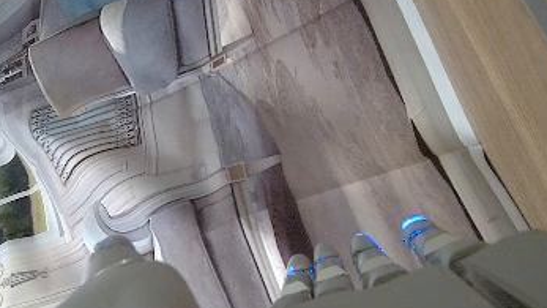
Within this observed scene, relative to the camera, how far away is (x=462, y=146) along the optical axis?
0.435 metres

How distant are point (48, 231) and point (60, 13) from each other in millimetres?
386

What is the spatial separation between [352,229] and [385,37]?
0.242 metres

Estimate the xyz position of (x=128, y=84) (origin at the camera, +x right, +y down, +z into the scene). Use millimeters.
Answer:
(-236, -100, 560)

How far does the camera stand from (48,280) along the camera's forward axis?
548mm

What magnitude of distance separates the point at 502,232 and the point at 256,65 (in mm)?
356

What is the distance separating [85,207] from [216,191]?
0.238 metres

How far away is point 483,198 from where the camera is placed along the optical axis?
1.309 ft

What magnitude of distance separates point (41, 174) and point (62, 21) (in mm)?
274

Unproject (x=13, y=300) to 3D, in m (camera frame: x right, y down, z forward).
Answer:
(-0.447, 0.230, 0.532)

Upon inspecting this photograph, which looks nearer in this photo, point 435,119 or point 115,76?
point 435,119

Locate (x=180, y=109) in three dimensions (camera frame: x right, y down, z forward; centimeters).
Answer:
(-14.2, -5.8, 52.4)

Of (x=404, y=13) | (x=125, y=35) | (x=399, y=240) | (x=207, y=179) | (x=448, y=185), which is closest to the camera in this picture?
(x=399, y=240)

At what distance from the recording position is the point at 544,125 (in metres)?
0.309

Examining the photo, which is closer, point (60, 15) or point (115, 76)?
point (115, 76)

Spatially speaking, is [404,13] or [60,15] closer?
[404,13]

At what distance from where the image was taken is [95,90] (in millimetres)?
569

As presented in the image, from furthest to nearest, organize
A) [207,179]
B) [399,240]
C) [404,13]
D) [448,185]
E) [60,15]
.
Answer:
[60,15] > [404,13] > [207,179] > [448,185] > [399,240]

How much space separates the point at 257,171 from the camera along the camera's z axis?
44.2 centimetres

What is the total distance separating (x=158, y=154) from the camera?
18.99 inches

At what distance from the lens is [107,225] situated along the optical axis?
1.615 feet

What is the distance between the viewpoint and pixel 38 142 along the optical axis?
21.32 inches

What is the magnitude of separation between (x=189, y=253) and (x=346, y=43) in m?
0.326
